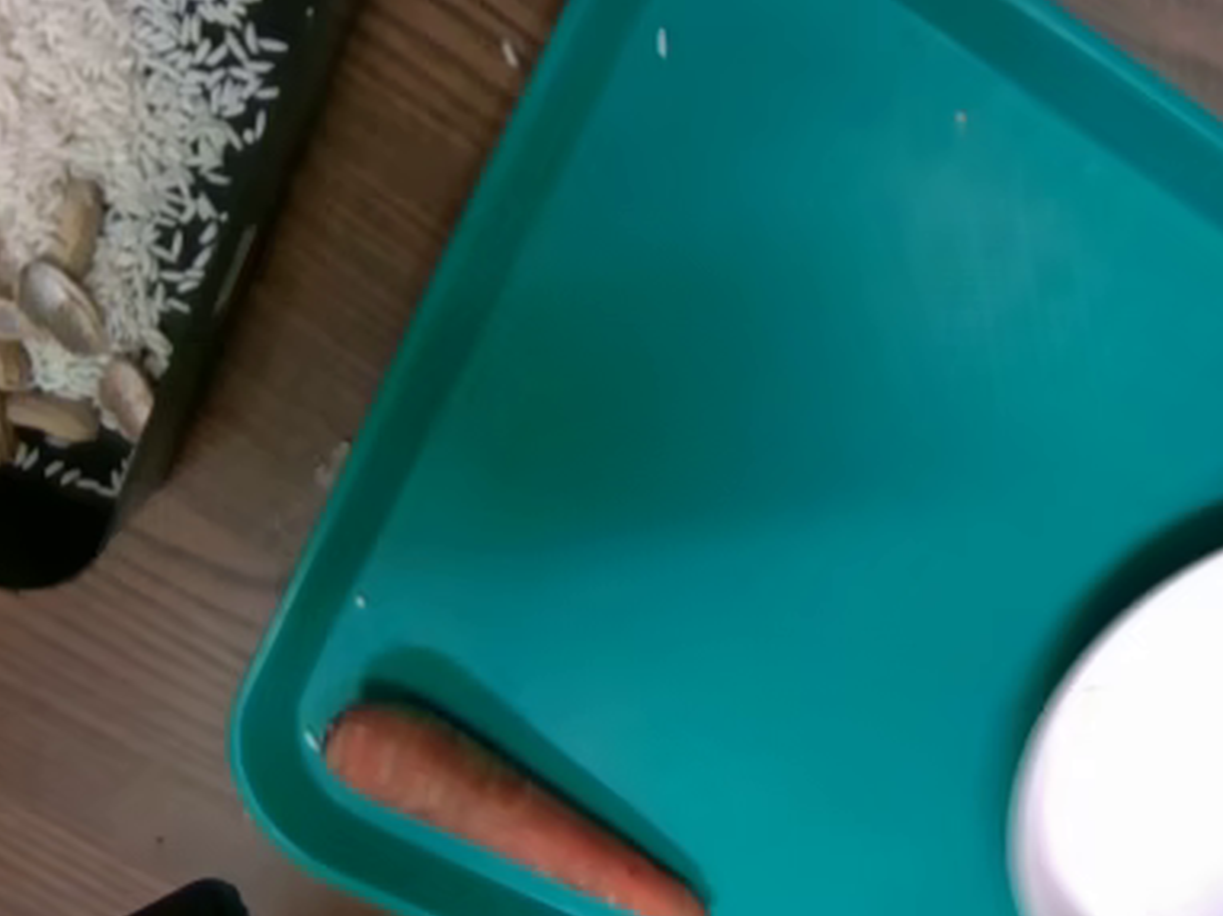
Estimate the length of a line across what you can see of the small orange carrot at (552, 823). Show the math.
True size ≈ 11.3 cm
Endpoints: (331, 727), (677, 878)
Apparent size = √((677 - 331)² + (878 - 727)²) = 378 px
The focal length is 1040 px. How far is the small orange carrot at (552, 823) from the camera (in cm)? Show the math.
Depth = focal length × true size / apparent size = 1040 × 11.3 / 378 = 31.1 cm
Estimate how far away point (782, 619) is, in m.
0.300
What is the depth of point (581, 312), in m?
0.268
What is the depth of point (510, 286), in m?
0.265
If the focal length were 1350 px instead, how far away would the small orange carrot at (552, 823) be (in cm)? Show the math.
Depth = focal length × true size / apparent size = 1350 × 11.3 / 378 = 40.4 cm
